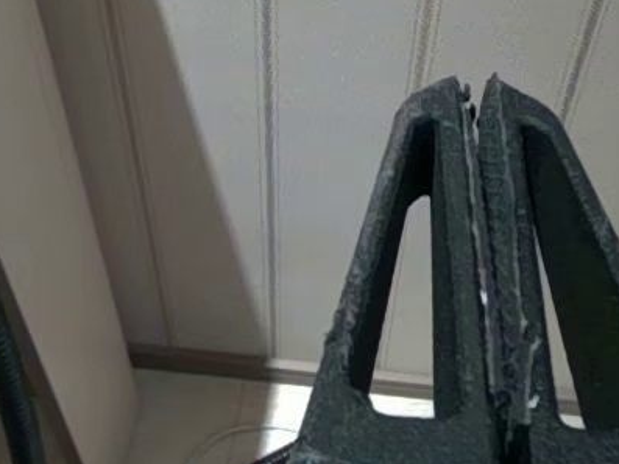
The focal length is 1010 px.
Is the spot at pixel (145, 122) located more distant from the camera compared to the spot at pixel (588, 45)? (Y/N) Y
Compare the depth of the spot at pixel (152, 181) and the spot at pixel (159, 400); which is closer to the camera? the spot at pixel (152, 181)
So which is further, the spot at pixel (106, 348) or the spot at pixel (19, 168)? the spot at pixel (106, 348)
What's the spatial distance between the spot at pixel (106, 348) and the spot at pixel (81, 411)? ~10.9 cm
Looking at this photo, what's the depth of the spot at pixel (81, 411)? ~111.6 cm
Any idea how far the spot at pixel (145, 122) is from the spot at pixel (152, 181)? ~9.8 cm
